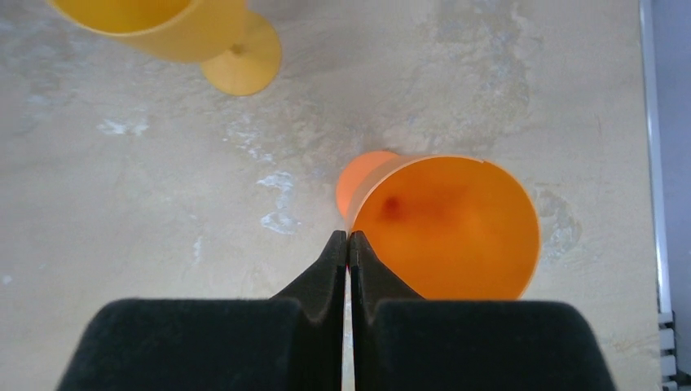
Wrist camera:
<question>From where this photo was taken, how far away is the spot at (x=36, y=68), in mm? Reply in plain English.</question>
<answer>Around 316 millimeters.</answer>
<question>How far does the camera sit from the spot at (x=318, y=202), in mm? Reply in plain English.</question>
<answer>Around 331 millimeters.</answer>
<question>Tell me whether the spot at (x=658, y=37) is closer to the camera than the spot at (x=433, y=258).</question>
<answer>No.</answer>
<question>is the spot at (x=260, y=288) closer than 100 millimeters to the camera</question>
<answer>No.</answer>
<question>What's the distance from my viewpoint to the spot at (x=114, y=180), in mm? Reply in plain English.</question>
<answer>Approximately 327 millimeters.</answer>
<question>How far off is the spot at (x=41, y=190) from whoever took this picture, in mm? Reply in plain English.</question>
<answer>Approximately 328 millimeters.</answer>
